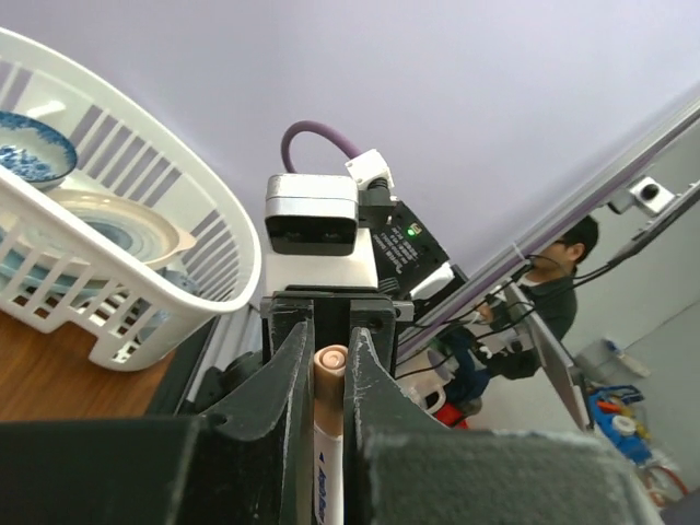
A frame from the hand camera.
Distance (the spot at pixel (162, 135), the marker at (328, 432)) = 0.608 m
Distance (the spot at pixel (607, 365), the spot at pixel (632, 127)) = 2.295 m
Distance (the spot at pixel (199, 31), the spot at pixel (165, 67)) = 0.072 m
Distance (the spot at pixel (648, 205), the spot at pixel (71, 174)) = 0.813 m
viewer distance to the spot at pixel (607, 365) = 2.468 m
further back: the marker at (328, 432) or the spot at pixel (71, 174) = the spot at pixel (71, 174)
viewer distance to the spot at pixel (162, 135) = 0.622 m
